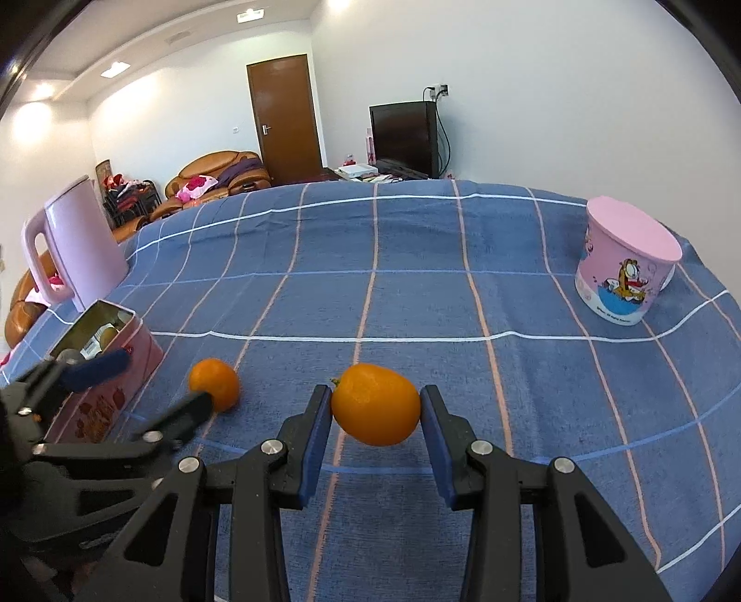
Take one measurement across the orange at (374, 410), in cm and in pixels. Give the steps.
Physical size ≈ 3.2 cm
Edge pixels: (364, 443), (387, 368)
Size in the image = √((387 − 364)² + (443 − 368)²) = 78 px
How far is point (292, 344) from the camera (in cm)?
20.3
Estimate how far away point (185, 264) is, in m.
0.326
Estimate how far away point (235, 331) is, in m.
0.220
